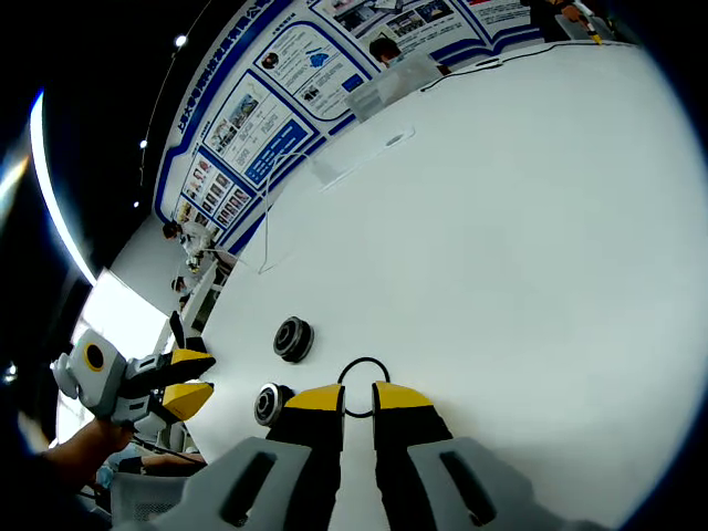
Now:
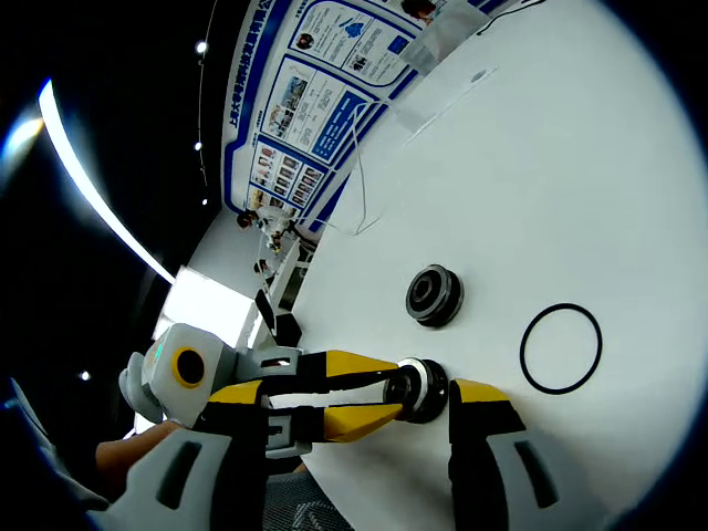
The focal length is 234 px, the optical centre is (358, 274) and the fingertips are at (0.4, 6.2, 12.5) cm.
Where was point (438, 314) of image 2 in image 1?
[291, 353]
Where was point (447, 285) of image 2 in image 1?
[298, 333]
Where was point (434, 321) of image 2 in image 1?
[290, 358]
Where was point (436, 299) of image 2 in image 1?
[290, 342]
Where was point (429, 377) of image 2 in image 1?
[279, 399]
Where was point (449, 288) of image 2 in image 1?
[300, 335]
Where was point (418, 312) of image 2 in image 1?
[279, 350]
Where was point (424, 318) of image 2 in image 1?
[282, 355]
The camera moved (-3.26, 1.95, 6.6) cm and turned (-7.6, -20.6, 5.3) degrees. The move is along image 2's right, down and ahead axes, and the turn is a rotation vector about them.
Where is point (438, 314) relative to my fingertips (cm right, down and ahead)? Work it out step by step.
Same point in image 1: (291, 353)
Lens distortion: too large to triangulate
Estimated depth ≈ 14.4 cm
Right of the camera ≈ 5.2 cm
Down from the camera ≈ 2.6 cm
From the fingertips = (right, down, depth) - fingertips = (5.2, 2.6, 14.4) - (0.4, 6.2, 12.5) = (4.8, -3.6, 1.9) cm
Between the fingers? no
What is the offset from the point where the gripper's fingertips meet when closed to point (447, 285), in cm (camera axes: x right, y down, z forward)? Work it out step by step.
Same point in image 1: (298, 333)
Lens distortion: too large to triangulate
Estimated depth ≈ 14.1 cm
Right of the camera ≈ 5.6 cm
Down from the camera ≈ 0.7 cm
From the fingertips = (right, down, depth) - fingertips = (5.6, 0.7, 14.1) - (0.4, 6.2, 12.5) = (5.2, -5.5, 1.6) cm
Between the fingers? no
